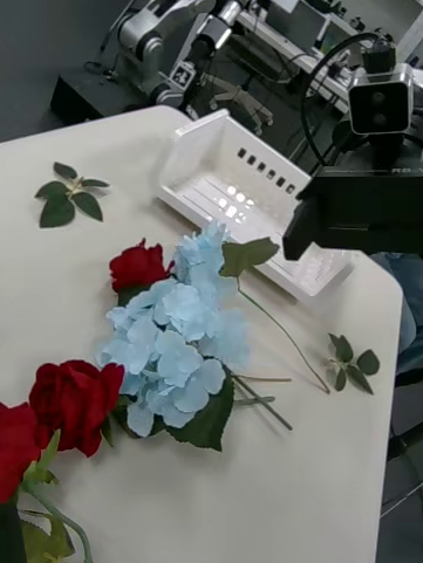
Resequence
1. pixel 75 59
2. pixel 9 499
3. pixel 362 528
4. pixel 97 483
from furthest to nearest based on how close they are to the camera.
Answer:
pixel 75 59, pixel 362 528, pixel 97 483, pixel 9 499

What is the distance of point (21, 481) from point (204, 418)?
0.165m

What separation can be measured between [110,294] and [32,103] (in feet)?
6.881

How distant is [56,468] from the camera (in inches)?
16.16

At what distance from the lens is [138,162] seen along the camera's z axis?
865 millimetres

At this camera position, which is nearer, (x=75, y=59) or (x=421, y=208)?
(x=421, y=208)

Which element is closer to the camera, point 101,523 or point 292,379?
point 101,523

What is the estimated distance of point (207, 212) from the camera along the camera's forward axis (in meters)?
0.857

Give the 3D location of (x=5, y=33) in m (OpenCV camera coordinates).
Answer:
(-1.185, -1.432, 2.683)

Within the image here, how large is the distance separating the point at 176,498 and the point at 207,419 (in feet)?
0.286

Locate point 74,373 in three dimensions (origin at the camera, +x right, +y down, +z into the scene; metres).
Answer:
(-0.120, 0.082, 0.407)

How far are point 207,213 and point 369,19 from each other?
5362 mm

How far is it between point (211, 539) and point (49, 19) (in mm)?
3555

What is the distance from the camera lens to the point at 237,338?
0.481m

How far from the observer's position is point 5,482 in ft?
1.062

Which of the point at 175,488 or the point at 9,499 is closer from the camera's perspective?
the point at 9,499

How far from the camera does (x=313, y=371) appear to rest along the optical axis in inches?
27.16

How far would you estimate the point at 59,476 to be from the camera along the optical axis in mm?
407

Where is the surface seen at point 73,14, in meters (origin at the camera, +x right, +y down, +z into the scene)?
(-1.017, -1.973, 3.424)

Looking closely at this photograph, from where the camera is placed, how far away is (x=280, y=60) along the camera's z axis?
11.226 ft

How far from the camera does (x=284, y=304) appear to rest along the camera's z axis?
2.543 ft

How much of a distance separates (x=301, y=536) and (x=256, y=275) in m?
0.422

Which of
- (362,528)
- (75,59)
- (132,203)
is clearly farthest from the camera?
(75,59)
